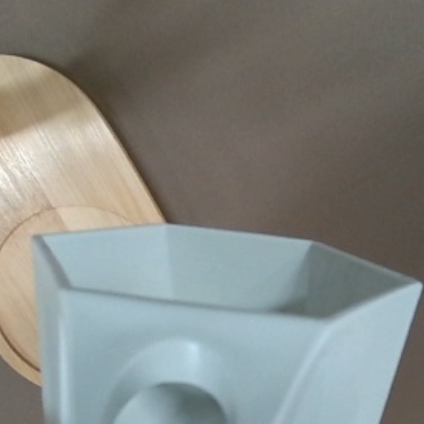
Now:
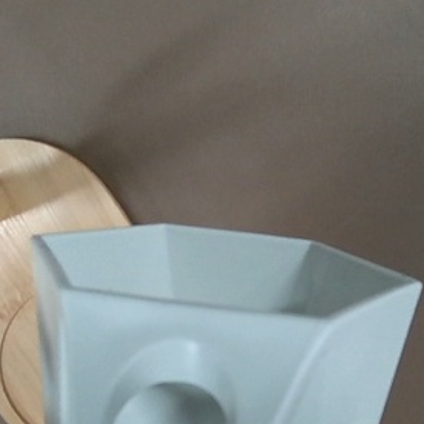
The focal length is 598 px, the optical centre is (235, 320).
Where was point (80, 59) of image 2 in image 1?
out of view
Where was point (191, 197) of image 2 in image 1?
[185, 122]
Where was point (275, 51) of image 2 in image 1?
out of view
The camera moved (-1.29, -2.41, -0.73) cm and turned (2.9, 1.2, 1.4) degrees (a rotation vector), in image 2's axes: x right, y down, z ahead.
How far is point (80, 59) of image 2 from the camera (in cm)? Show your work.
Same point in image 1: out of view, so can't triangulate
Depth by eye ~ 34.2 cm
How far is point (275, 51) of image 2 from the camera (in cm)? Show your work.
Same point in image 1: out of view, so can't triangulate
Depth by eye ~ 34.7 cm
